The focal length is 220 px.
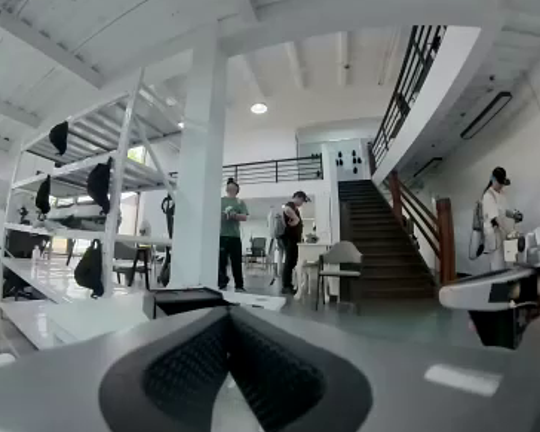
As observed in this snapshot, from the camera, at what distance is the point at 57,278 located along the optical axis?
131.3cm

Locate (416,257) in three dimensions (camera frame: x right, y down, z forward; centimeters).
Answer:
(240.3, 69.9, 347.4)

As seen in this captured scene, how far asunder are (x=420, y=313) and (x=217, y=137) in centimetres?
271.7

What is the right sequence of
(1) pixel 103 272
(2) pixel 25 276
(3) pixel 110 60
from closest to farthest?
1. (1) pixel 103 272
2. (2) pixel 25 276
3. (3) pixel 110 60

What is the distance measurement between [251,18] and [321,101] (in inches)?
216.58

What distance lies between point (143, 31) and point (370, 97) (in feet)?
21.075

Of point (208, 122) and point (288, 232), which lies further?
point (288, 232)

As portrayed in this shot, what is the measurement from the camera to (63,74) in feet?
5.544

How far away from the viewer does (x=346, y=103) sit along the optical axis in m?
6.189

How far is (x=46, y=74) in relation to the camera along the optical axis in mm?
1581

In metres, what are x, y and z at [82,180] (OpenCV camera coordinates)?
(-1.433, -0.256, 1.339)

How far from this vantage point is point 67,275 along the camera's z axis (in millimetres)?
1481

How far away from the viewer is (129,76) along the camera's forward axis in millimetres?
1736

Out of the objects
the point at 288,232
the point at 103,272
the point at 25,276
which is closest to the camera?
the point at 103,272

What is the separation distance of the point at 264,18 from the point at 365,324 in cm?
287.1

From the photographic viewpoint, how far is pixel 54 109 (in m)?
2.265

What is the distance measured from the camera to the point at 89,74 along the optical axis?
171.5 cm

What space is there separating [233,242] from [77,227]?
2126 millimetres

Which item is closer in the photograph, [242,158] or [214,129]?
[214,129]

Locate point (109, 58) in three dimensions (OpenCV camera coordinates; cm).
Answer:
(-170.0, -172.7, 169.3)

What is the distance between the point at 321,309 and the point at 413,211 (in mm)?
3069

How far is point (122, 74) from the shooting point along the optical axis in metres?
1.779

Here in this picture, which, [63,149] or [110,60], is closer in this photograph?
[63,149]
